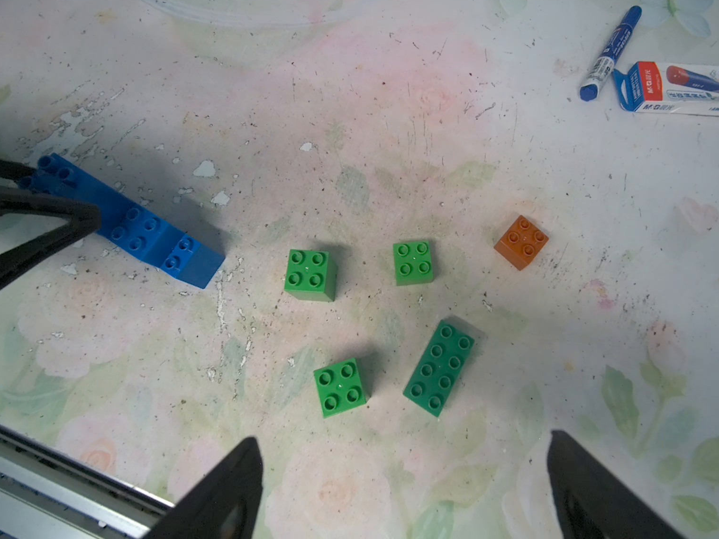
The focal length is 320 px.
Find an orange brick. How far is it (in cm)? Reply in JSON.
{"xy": [521, 241], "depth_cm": 27.7}
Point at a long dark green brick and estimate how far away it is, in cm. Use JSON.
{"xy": [441, 367], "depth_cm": 25.1}
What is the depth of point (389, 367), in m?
0.270
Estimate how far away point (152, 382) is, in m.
0.266
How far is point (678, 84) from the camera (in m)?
0.324
